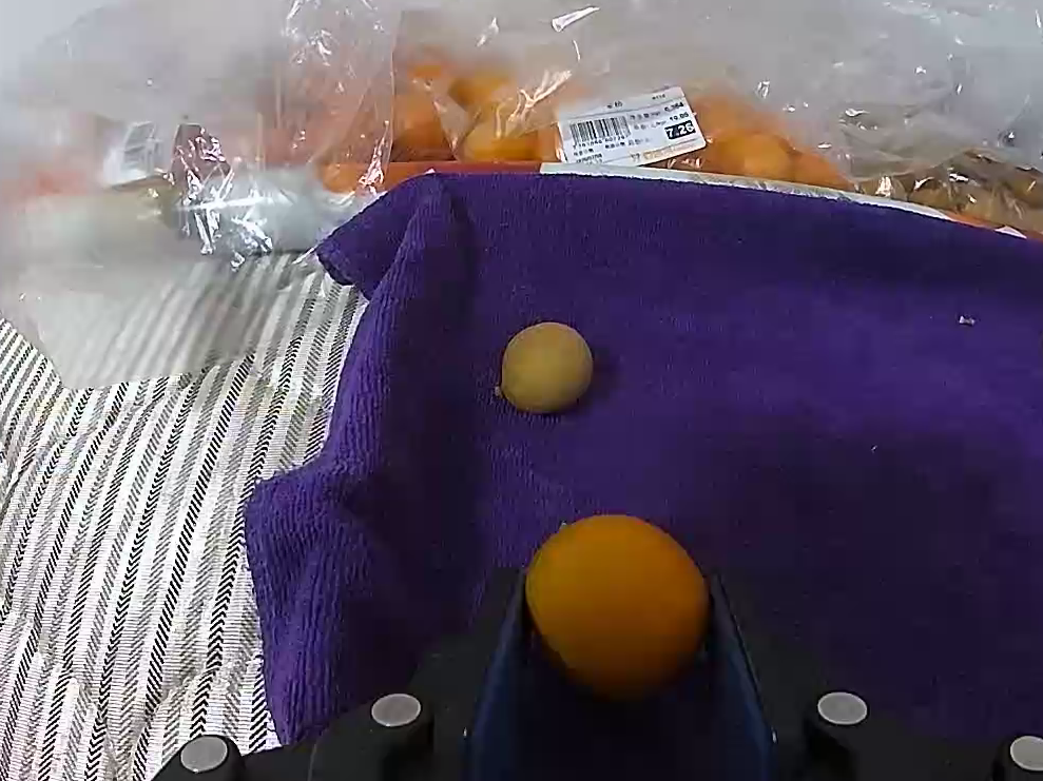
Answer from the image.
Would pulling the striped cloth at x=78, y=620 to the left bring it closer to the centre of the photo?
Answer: No.
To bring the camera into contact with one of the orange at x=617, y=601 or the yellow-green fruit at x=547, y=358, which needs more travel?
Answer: The yellow-green fruit.
